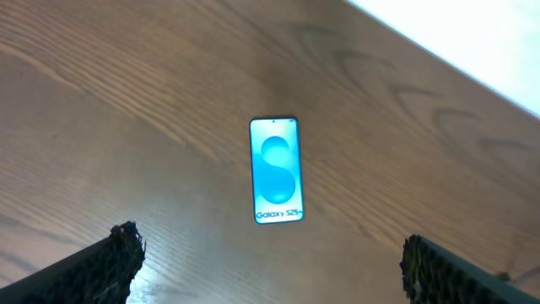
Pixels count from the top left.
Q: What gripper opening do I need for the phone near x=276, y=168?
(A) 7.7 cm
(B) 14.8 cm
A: (A)
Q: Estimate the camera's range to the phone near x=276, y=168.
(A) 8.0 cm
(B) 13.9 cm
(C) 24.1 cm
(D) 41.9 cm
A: (D)
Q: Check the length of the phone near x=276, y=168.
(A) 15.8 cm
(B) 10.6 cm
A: (A)
